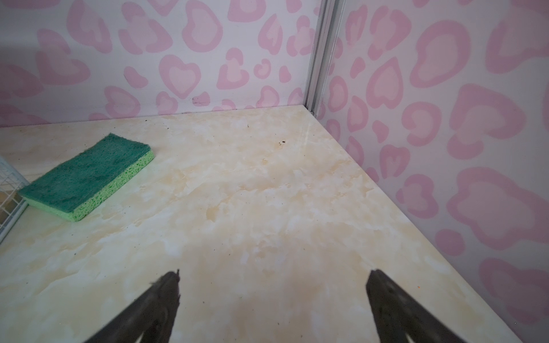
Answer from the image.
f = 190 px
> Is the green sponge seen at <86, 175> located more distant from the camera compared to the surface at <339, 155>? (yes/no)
No
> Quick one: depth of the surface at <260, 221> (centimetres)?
I'd estimate 23.4 centimetres.
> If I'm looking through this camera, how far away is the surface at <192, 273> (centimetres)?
Roughly 18.4 centimetres from the viewpoint.
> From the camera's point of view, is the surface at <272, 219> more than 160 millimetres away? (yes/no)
Yes
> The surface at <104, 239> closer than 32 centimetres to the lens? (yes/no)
Yes
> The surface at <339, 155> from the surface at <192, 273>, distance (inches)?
roughly 11.0 inches
